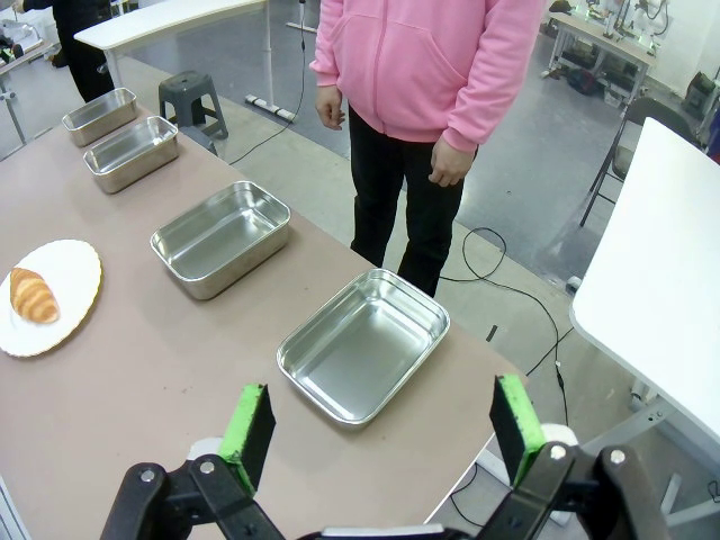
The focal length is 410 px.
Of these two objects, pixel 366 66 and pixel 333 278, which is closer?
pixel 333 278

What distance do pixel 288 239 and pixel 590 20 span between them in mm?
4618

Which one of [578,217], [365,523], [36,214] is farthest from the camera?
[578,217]

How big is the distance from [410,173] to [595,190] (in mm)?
1545

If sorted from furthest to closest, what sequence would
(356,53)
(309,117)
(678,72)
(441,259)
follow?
1. (678,72)
2. (309,117)
3. (441,259)
4. (356,53)

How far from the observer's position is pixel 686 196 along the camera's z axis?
2.684 ft

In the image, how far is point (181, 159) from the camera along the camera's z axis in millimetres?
722

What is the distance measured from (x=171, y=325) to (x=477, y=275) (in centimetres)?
149.5

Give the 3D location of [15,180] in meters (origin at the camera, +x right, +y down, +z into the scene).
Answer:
(-0.803, -0.228, 0.676)

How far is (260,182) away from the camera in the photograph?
2.097 m

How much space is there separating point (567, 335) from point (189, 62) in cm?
367.8

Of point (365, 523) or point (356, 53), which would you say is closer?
point (365, 523)

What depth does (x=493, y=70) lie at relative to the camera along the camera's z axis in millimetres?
631

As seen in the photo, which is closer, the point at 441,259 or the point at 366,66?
the point at 366,66

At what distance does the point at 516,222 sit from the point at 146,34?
75.61 inches

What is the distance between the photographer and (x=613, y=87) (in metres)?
3.418

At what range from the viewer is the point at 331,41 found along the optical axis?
2.719 ft

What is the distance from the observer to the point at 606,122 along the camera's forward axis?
300.9cm

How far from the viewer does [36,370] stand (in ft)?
1.397

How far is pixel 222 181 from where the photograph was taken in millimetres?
680

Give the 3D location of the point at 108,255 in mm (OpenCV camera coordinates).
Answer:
(-402, -36, 561)

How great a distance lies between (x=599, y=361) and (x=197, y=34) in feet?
15.584

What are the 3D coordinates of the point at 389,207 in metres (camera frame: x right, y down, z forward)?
(0.095, -0.230, 1.299)
